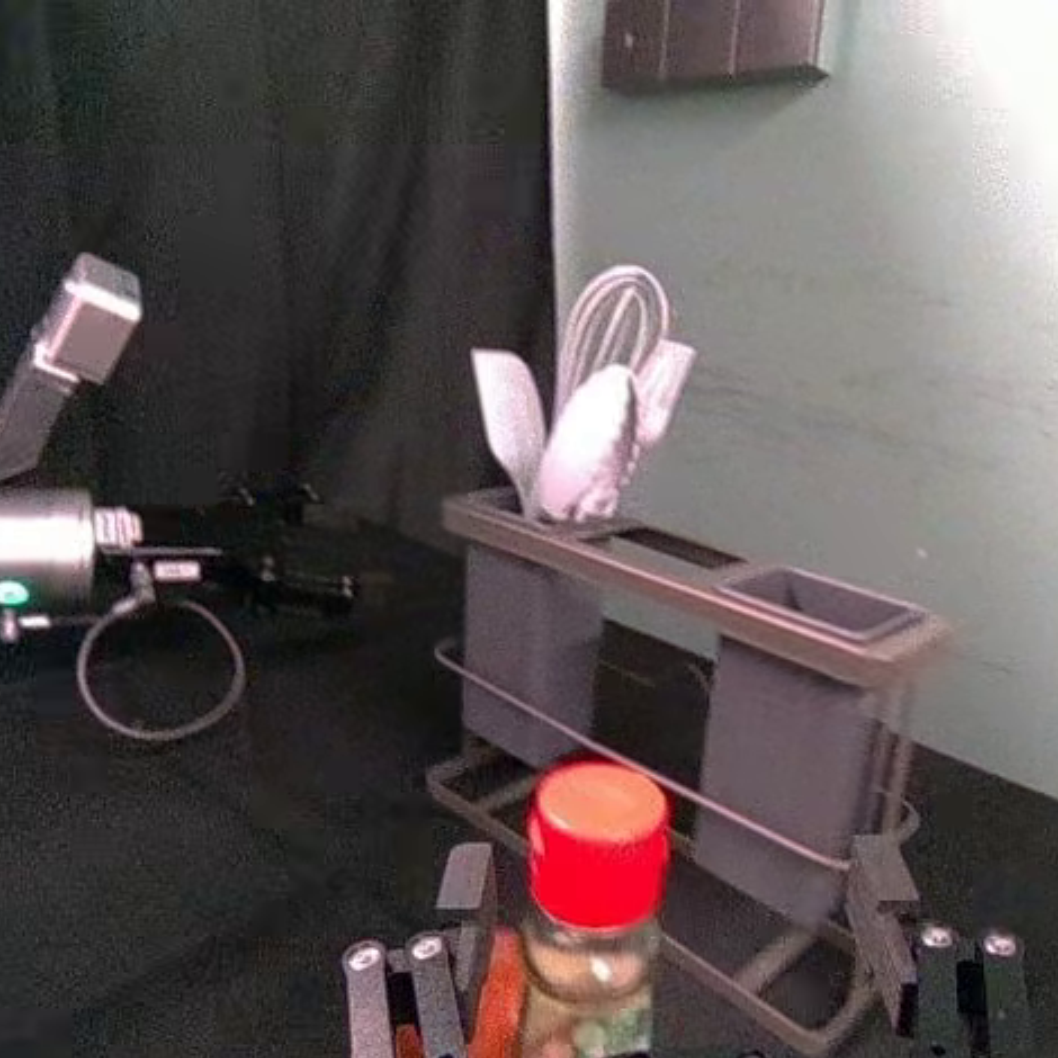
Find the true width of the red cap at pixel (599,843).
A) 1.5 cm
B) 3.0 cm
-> B
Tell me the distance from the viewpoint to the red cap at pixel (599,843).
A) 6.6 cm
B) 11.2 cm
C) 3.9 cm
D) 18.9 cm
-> D
